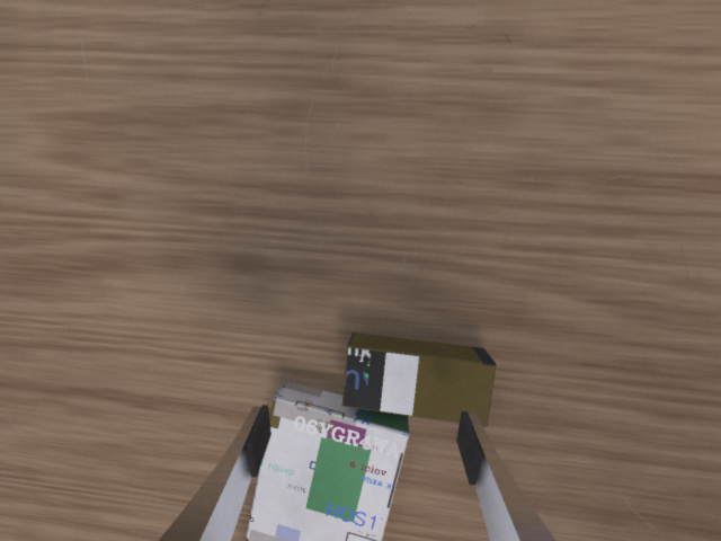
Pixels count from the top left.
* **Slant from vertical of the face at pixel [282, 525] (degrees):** 90°
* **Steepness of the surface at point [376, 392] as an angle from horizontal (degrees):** 0°
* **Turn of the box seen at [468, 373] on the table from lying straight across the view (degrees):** 5°
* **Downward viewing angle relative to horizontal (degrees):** 81°
